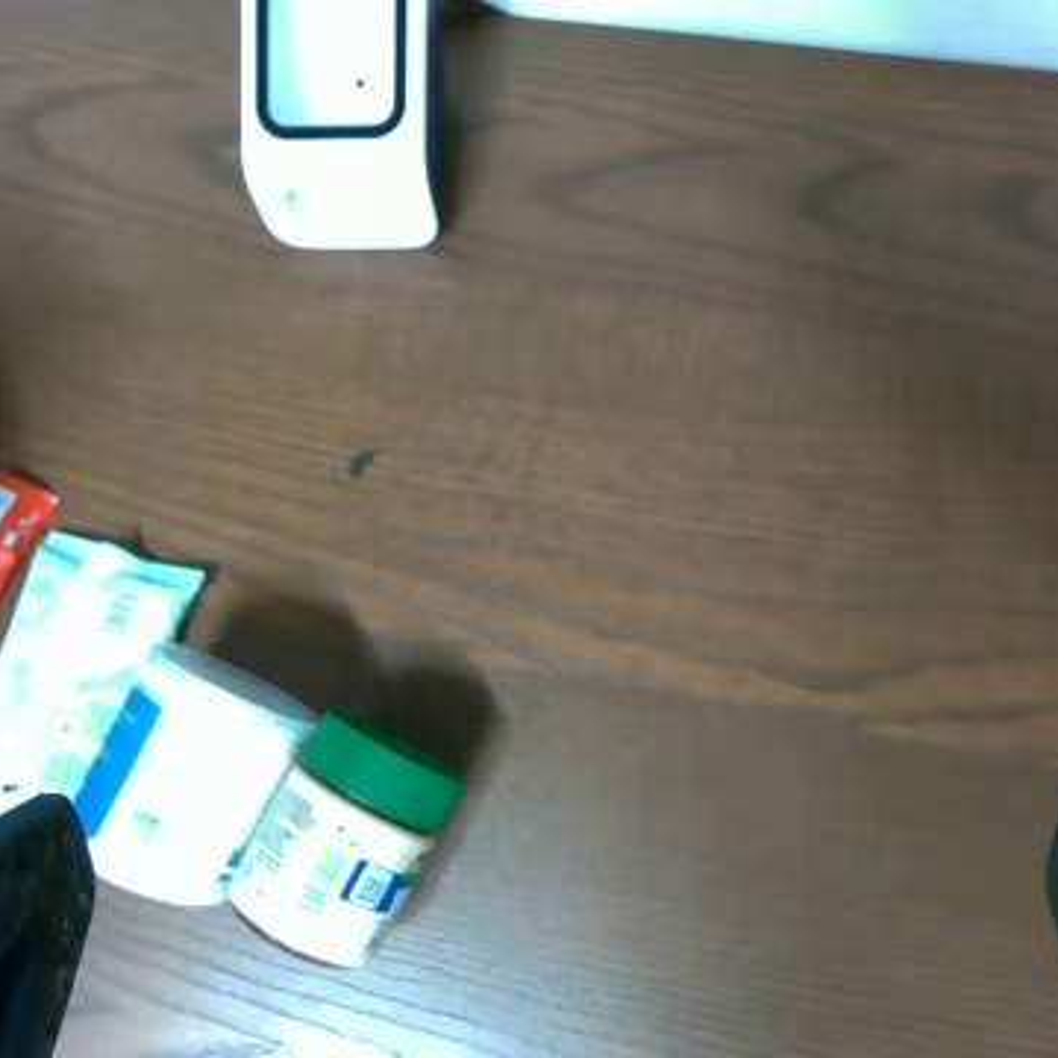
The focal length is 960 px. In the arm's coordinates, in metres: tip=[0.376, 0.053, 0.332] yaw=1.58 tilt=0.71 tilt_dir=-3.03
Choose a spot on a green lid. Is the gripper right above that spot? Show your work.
Green lid: pixel (389, 777)
Going straight down, the gripper lands at: (622, 818)
Offset right in the picture ≈ -0.090 m
Offset up in the picture ≈ 0.016 m
Picture right, in the arm's axes = (cos(yaw), sin(yaw)) = (cos(1.58), sin(1.58)) = (-0.009, 1.000)
Picture up, in the arm's axes = (-sin(yaw), cos(yaw)) = (-1.000, -0.009)
Move = offset right × picture right + offset up × picture up = -0.090 × (-0.009, 1.000) + 0.016 × (-1.000, -0.009) = (-0.015, -0.090) m
Target = tip + move = (0.376, 0.053) + (-0.015, -0.090) = (0.361, -0.037) m
Length of the move = √((-0.015)² + (-0.090)²) = 0.091 m
Lined up (within 0.02 m)? 0.091 ≥ 0.02, so no
